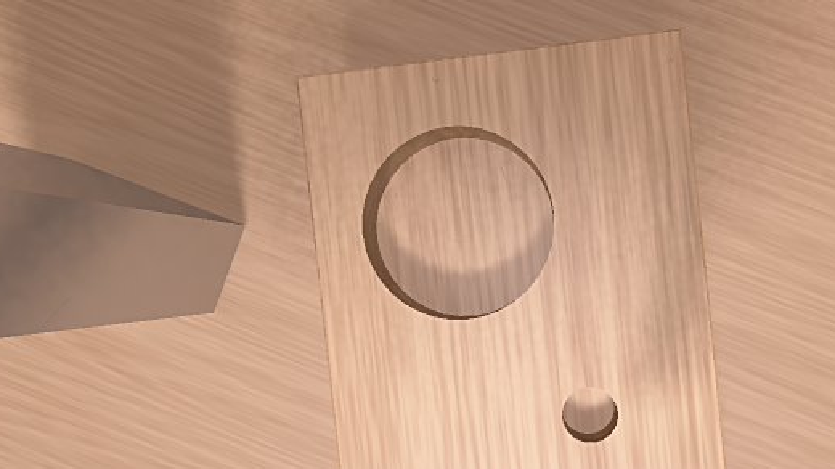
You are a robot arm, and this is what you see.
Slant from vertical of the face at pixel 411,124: 90 degrees
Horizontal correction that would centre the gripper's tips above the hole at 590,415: 1.0 in
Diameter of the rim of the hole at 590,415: 0.4 in
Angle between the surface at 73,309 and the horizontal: 90 degrees
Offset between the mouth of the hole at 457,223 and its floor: 0.5 in
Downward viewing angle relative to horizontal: 80 degrees
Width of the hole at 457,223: 1.3 in
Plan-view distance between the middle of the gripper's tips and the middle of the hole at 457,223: 1.8 in
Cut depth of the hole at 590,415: 0.3 in
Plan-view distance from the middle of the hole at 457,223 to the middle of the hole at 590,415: 1.6 in
